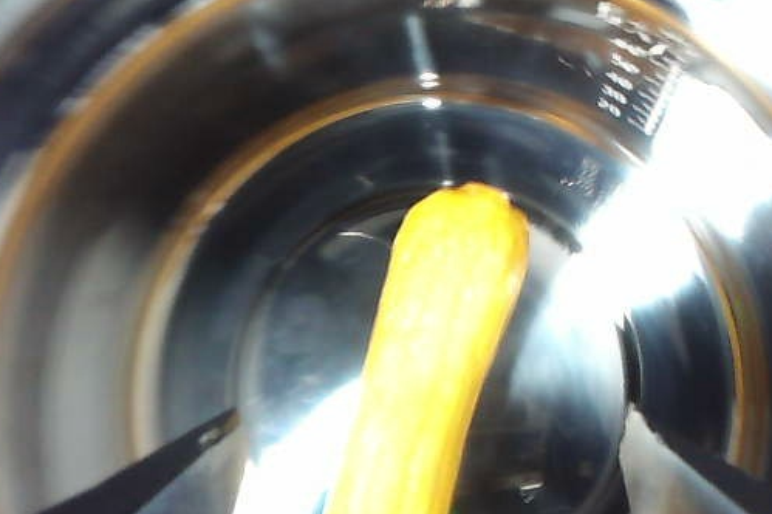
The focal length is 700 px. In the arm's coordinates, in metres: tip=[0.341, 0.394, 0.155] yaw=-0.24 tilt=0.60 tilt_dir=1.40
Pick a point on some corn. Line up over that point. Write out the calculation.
Corn: at (458, 262)
Spot straight below the gripper: (442, 434)
Gap right in the image ≈ 0.005 m
Gap up in the image ≈ 0.047 m
Image right, in the arm's axes = (cos(yaw), sin(yaw)) = (cos(-0.24), sin(-0.24)) = (0.971, -0.238)
Image up, in the arm's axes = (-sin(yaw), cos(yaw)) = (0.238, 0.971)
Move = gap right × image right + gap up × image up = 0.005 × (0.971, -0.238) + 0.047 × (0.238, 0.971) = (0.016, 0.044) m
New position = tip + move = (0.341, 0.394) + (0.016, 0.044) = (0.357, 0.438) m
Distance to move = √(0.016² + 0.044²) = 0.047 m
Lined up to begin with (within 0.02 m)? 0.047 ≥ 0.02, so no
